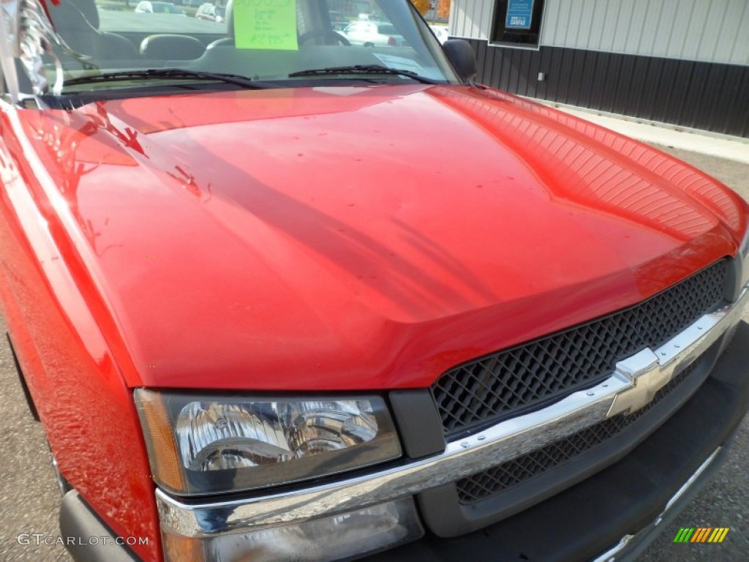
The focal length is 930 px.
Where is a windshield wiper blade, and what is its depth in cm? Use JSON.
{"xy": [164, 75], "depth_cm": 260.8}
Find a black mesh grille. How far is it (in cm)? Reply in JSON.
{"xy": [570, 356], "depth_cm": 187.0}
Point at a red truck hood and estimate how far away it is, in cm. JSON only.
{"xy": [365, 227], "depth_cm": 192.6}
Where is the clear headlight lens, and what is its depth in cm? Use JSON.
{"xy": [260, 438], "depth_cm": 163.5}
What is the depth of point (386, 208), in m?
2.004
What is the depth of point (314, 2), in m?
3.067
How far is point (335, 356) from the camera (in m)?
1.663
